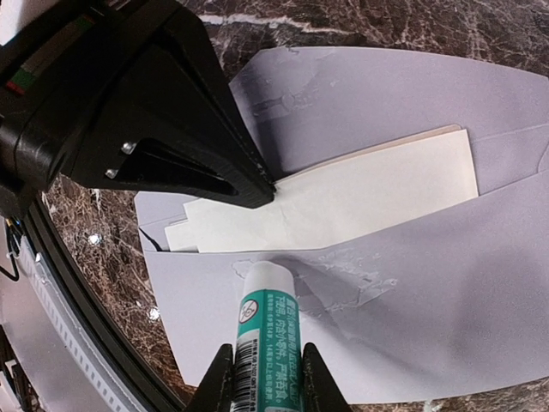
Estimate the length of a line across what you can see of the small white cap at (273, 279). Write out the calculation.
Physical size ~ 1.9 cm
Endpoints: (245, 278), (294, 280)
Size in pixels = sqrt((294 - 245)**2 + (280 - 278)**2) = 49 px
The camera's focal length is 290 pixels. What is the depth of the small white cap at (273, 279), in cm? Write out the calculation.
Distance = focal length * physical size / size in pixels = 290 * 1.9 / 49 = 11.2 cm
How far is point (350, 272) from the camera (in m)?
0.12
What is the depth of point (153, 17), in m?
0.07
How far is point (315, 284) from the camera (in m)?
0.12
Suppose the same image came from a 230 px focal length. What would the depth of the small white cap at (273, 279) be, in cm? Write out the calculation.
Distance = focal length * physical size / size in pixels = 230 * 1.9 / 49 = 8.9 cm
